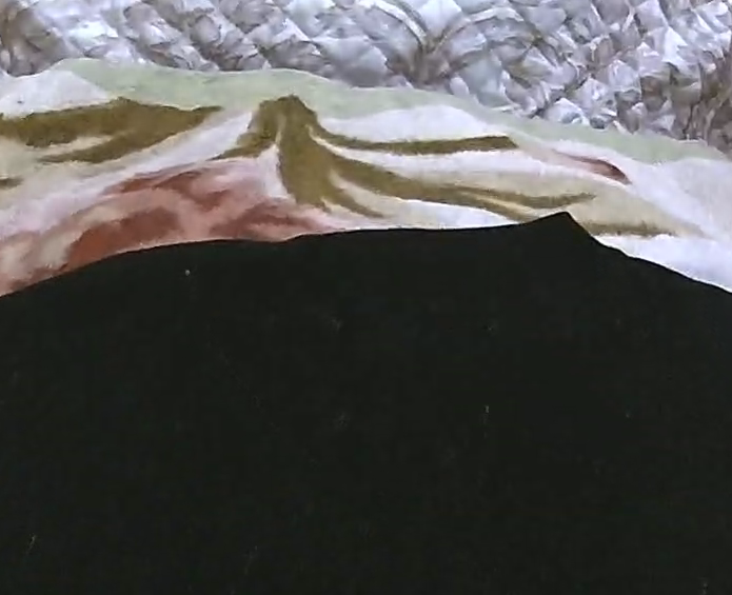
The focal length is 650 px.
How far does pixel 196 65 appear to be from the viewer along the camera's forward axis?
1.551 feet

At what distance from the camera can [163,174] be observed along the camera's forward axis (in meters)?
0.303

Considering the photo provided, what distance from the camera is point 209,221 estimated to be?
25.4cm

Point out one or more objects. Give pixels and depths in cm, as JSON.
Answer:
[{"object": "black pants", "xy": [283, 415], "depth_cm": 16.4}, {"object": "fluffy floral blanket", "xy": [92, 161], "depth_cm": 32.4}]

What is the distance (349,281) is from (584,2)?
418 millimetres

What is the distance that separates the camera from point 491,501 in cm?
15.2

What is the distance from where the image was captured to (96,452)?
14.4 centimetres

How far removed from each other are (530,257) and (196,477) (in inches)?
6.47

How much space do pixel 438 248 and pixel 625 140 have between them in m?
0.336

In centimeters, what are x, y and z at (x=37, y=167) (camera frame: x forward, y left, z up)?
(30.1, 16.4, 7.5)

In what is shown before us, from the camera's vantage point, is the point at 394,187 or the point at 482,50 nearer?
the point at 394,187

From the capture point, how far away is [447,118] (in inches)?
15.99

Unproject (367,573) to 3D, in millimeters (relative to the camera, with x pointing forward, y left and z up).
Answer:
(130, -1, -59)

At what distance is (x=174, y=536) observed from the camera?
0.129 metres

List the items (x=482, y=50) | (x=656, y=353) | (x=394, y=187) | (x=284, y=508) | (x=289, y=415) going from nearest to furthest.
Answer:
(x=284, y=508) < (x=289, y=415) < (x=656, y=353) < (x=394, y=187) < (x=482, y=50)

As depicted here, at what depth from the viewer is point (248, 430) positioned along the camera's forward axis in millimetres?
158

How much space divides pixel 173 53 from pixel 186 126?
14.0 centimetres

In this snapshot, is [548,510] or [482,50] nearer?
[548,510]
